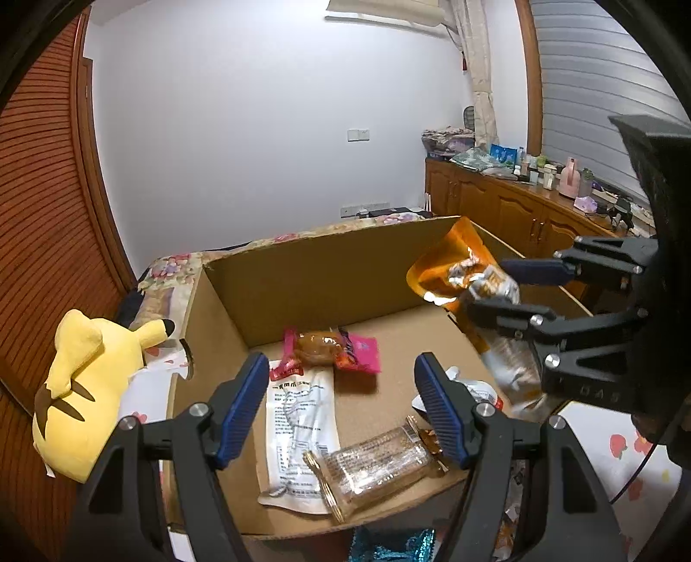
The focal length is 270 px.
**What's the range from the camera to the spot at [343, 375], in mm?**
I'd estimate 273 millimeters.

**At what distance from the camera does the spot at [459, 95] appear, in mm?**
Approximately 1675 millimeters.

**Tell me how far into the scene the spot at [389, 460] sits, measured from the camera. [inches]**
It's roughly 6.6 inches from the lens.

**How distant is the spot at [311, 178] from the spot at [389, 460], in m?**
Roughly 1.909 meters.

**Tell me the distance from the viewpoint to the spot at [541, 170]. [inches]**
I'd say 47.6 inches.

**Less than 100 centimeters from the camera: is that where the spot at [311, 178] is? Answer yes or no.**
No

